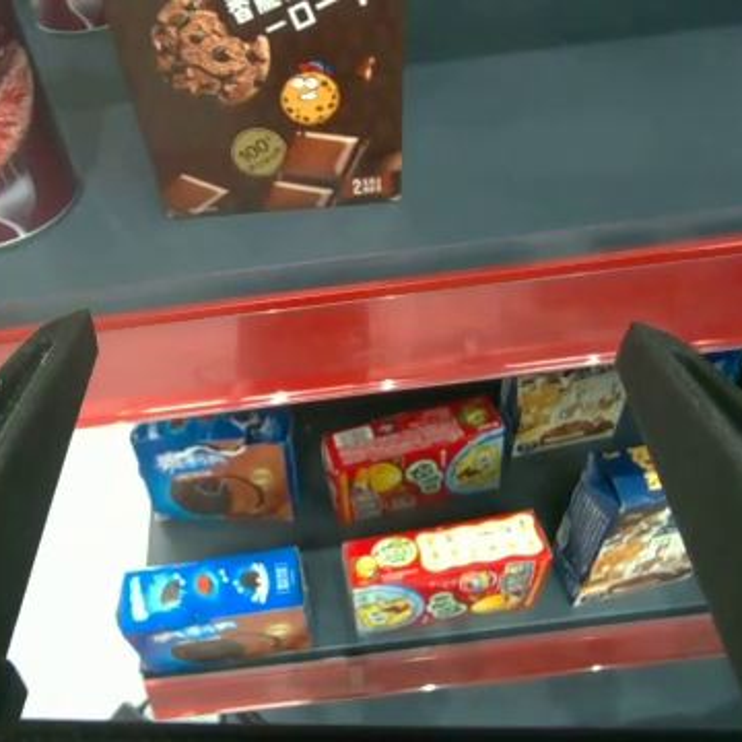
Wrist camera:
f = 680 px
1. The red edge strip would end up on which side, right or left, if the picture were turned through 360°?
right
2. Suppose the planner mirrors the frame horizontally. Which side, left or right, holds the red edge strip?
left
